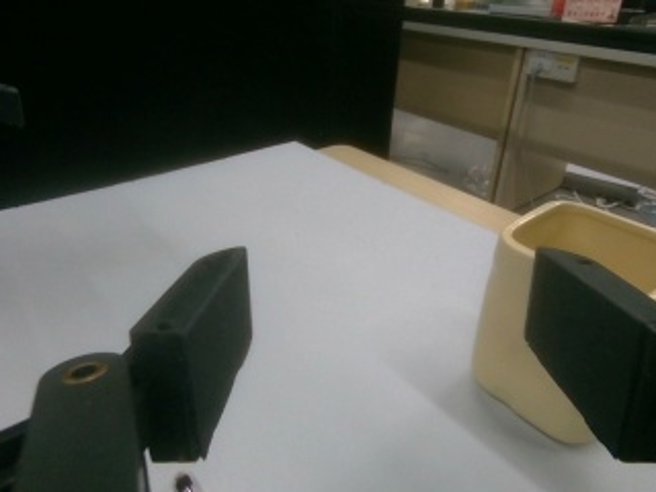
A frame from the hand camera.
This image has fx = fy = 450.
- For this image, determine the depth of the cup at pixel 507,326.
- It's 9.7 inches away.
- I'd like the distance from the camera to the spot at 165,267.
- Somewhere near 15.7 inches.
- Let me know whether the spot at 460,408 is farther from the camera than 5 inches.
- yes
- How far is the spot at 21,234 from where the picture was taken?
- 17.4 inches, roughly.
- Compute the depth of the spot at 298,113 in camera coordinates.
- Depth: 54.9 inches.
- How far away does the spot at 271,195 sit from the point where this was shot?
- Close to 20.4 inches.
